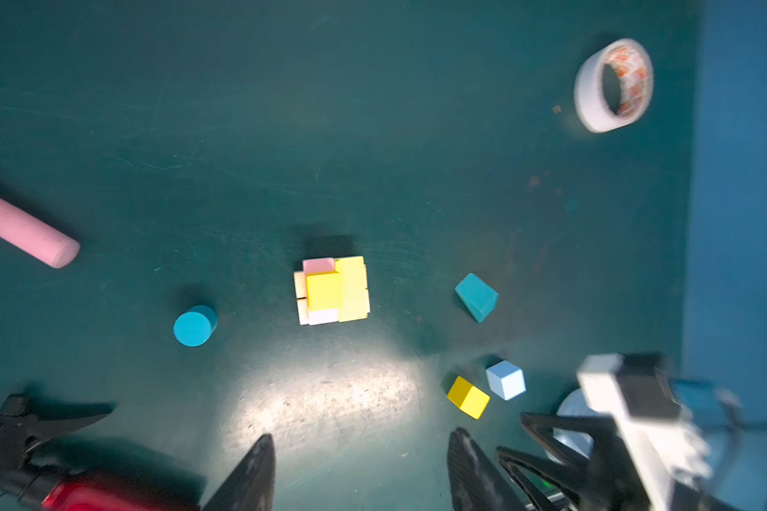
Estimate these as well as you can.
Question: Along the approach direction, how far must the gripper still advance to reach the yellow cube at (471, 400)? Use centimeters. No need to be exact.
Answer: ~19cm

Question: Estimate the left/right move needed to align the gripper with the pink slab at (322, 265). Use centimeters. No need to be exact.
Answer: 4cm to the left

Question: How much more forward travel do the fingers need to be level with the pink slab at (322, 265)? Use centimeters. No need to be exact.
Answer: ~20cm

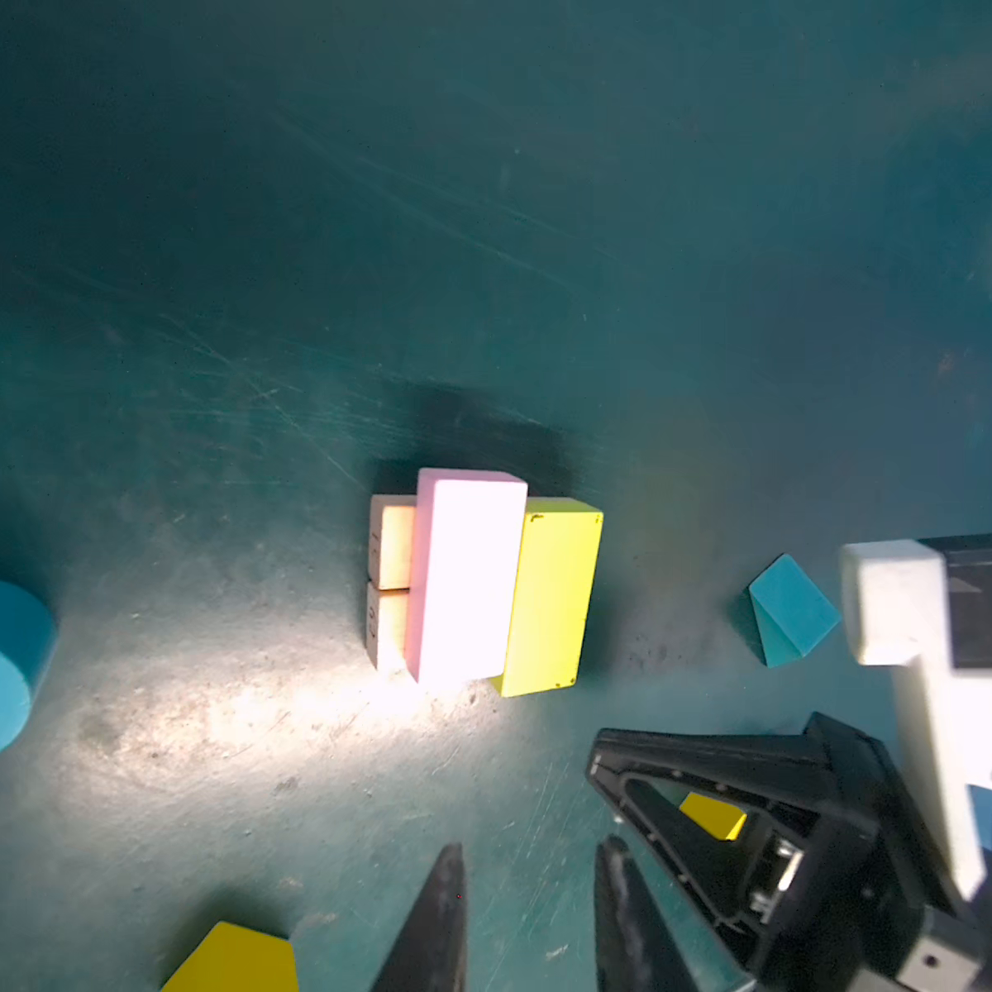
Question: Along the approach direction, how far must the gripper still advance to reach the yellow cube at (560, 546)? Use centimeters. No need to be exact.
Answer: ~10cm

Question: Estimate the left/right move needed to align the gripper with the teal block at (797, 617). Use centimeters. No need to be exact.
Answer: 14cm to the right

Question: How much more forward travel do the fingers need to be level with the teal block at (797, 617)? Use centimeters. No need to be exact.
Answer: ~17cm

